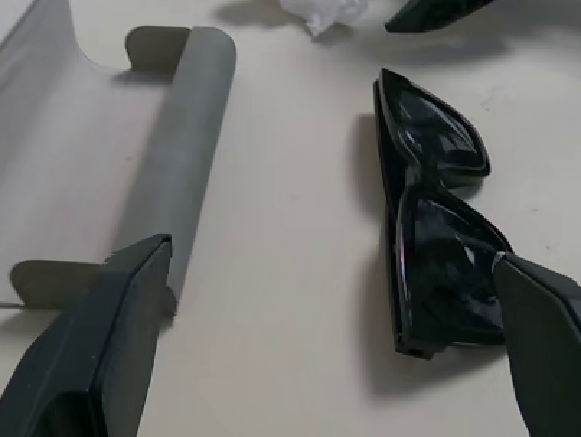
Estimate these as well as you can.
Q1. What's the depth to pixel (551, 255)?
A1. 23.8 centimeters

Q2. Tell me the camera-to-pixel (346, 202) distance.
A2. 25.6 centimeters

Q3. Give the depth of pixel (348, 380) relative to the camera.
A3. 19.8 centimeters

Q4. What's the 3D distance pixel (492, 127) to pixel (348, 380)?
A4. 16.3 centimeters

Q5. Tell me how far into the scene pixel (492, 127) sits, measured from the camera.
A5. 29.4 centimeters

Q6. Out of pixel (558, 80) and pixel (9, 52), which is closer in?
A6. pixel (9, 52)

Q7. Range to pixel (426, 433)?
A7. 18.6 centimeters

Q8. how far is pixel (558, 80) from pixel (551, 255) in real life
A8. 13.4 centimeters

